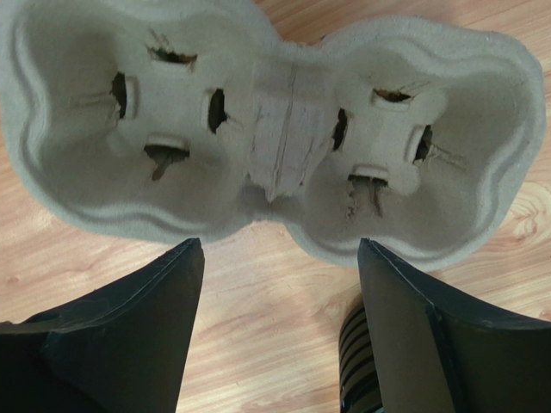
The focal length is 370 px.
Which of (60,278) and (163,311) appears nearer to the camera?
(163,311)

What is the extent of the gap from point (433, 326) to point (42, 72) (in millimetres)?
153

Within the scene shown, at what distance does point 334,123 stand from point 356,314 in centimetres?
15.3

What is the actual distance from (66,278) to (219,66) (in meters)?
0.211

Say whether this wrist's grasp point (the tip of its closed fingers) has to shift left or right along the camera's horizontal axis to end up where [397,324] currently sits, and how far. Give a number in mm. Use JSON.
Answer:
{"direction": "right", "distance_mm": 30}

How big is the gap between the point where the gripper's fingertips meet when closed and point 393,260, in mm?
49

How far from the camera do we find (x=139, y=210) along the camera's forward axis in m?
0.158

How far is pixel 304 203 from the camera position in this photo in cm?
16.4

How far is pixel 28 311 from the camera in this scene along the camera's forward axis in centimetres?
29.7

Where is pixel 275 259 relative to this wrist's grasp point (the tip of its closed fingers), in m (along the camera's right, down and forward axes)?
(-0.001, 0.021, 0.112)

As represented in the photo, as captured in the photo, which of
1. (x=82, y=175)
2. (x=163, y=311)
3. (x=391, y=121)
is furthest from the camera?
(x=391, y=121)

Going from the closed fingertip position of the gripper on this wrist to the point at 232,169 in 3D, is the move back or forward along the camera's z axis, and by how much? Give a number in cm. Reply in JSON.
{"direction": "forward", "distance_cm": 2.3}

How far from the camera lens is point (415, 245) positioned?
17.1cm

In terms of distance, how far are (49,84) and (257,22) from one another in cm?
8.2

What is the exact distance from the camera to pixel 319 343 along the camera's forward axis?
0.289 meters

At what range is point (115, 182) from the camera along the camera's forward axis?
6.49 inches

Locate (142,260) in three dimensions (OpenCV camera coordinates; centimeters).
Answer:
(-9.6, 3.9, 26.9)

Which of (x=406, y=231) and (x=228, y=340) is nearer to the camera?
(x=406, y=231)

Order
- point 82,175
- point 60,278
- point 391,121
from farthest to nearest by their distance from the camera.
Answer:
point 60,278 → point 391,121 → point 82,175

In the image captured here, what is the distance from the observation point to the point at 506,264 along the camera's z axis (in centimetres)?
24.9

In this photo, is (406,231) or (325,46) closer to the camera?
(325,46)

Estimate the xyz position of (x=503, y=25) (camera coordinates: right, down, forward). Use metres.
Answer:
(0.121, -0.096, 0.193)

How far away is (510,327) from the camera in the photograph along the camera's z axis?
6.0 cm

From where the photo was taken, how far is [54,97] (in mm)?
143

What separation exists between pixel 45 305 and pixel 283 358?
193 mm

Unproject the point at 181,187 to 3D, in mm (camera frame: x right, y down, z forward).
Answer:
(-43, -9, 170)

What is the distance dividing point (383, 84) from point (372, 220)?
0.063 metres
